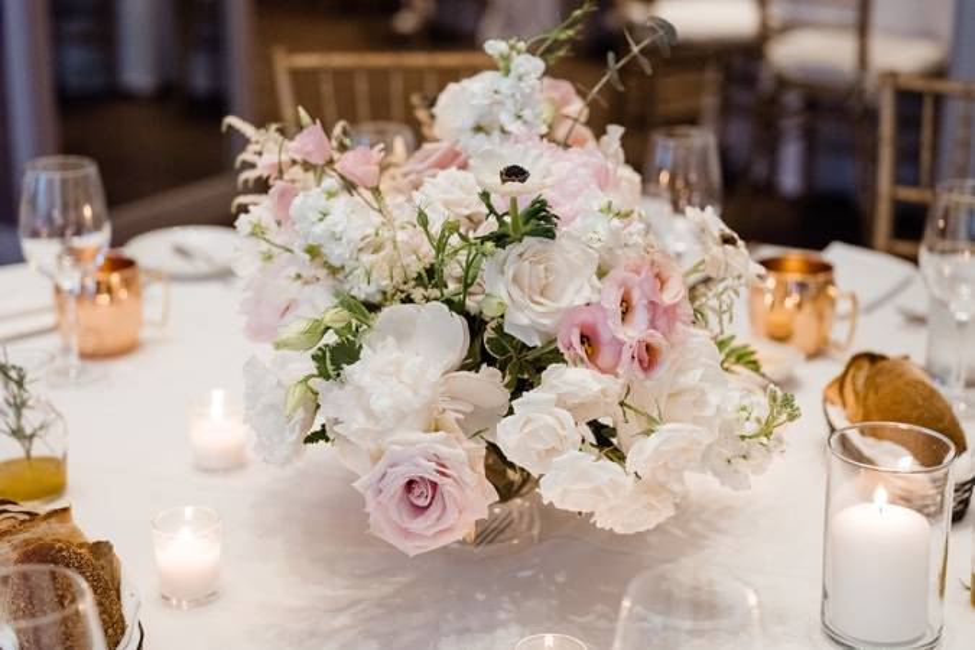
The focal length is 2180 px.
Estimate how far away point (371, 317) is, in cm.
156.3
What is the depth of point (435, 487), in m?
1.52
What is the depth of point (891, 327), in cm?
211.8
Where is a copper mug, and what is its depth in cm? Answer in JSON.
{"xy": [114, 306], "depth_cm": 200.8}
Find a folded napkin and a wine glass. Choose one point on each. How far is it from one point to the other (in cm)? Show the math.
Folded napkin: pixel (868, 273), depth: about 223.5 cm
Wine glass: pixel (65, 240), depth: about 195.7 cm
Offset across the image: about 76.9 cm
Depth offset = 223.5 - 195.7 = 27.8 cm
Straight-line distance = sqrt(offset across the image^2 + depth offset^2) = sqrt(76.9^2 + 27.8^2) = 81.8 cm
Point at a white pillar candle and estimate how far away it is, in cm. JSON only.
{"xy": [878, 572], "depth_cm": 153.3}
